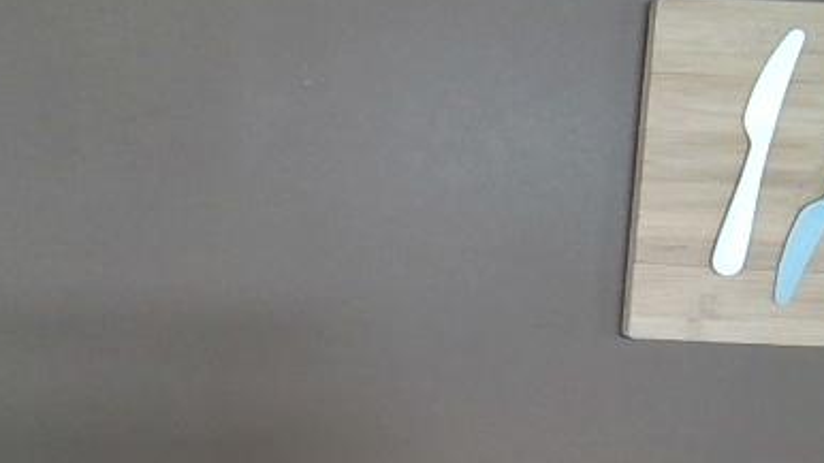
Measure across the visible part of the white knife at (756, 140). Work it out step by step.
Physical size ≈ 17.1 cm
Opposite edges: (721, 274), (785, 35)
Size in the image = √((785 - 721)² + (274 - 35)²) = 247 px
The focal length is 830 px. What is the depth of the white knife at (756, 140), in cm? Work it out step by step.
Distance from the camera = focal length × physical size / size in the image = 830 × 17.1 / 247 = 57.5 cm
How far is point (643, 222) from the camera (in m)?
0.59
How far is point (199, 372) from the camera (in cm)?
61.8
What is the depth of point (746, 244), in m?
0.59
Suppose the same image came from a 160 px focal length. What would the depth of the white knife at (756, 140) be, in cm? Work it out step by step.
Distance from the camera = focal length × physical size / size in the image = 160 × 17.1 / 247 = 11.1 cm
